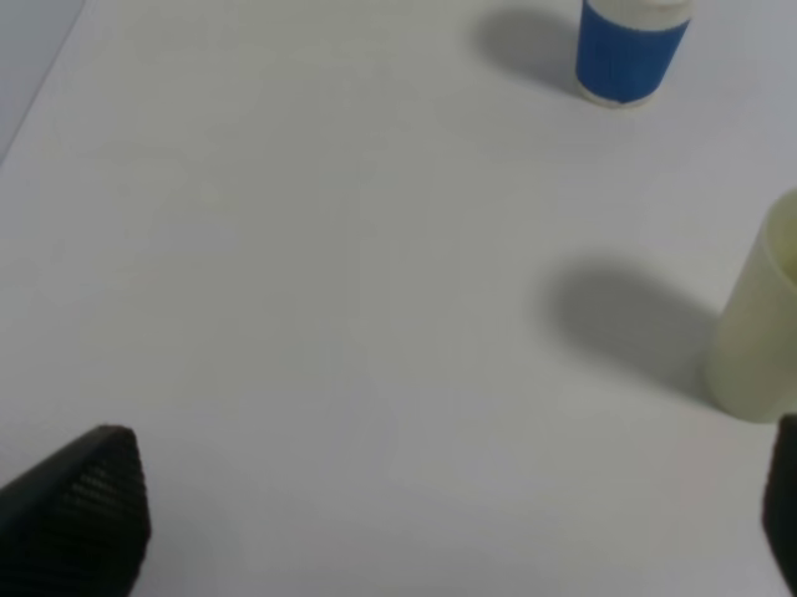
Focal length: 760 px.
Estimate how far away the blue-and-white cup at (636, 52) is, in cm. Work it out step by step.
True size: about 5.7 cm
Edge pixels: (577, 52), (675, 52)
Size in the image = 675 - 577 = 98 px
Depth = focal length * true size / size in the image = 760 * 5.7 / 98 = 44.2 cm
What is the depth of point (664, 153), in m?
0.464
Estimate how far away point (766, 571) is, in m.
0.306
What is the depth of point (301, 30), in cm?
55.2
